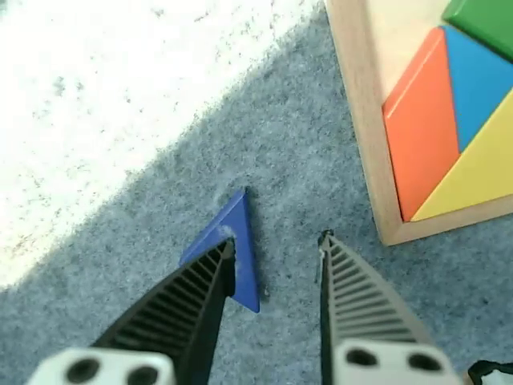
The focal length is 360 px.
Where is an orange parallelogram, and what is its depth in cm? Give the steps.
Location: (418, 107)
Endpoints: (386, 128), (454, 120)
Apparent size = √((454 − 386)² + (128 − 120)²) = 68 px
Actual size ≈ 2.5 cm
Distance = focal length × actual size / apparent size = 360 × 2.5 / 68 = 13.2 cm
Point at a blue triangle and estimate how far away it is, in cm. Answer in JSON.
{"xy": [230, 222], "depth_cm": 16.0}
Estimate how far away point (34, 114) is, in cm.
14.4
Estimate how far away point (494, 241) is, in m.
0.170
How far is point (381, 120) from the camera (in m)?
0.137
